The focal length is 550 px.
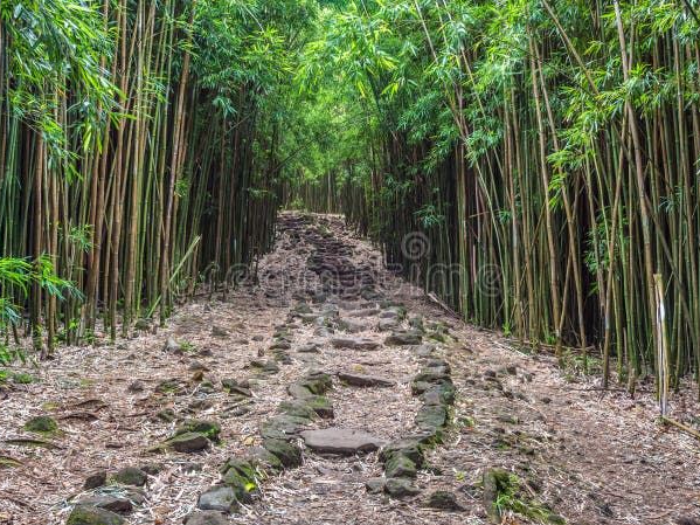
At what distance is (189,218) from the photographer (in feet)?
18.2

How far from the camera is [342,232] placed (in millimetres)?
11672

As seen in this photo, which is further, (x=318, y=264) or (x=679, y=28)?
(x=318, y=264)

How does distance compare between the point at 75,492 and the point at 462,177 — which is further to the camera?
the point at 462,177

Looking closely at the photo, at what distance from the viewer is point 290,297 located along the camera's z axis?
6.58m

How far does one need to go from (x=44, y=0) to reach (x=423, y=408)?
2259 mm

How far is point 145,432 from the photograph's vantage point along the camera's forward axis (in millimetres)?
2164

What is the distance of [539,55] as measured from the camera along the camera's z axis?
3.91 meters

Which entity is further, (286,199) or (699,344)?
(286,199)

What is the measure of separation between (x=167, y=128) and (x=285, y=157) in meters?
4.12

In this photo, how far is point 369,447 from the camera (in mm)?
2098

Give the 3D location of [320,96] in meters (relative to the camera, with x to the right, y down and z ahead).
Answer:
(-0.47, -2.69, 8.90)

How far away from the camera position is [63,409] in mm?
2299

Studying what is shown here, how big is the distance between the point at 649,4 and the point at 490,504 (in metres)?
2.45

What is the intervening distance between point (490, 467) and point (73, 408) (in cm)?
173

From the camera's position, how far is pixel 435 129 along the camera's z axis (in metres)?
6.09

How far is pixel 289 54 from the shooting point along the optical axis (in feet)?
18.6

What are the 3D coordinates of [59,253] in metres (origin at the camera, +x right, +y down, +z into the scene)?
(-1.73, -0.06, 3.23)

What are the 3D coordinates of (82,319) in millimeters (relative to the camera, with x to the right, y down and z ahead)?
(-1711, 366, 3486)

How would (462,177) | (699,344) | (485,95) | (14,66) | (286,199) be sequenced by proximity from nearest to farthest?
(14,66) → (699,344) → (485,95) → (462,177) → (286,199)

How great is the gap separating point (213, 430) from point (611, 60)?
9.23 feet

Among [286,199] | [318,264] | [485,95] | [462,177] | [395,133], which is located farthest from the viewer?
[286,199]

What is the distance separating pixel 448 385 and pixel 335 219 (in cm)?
1075
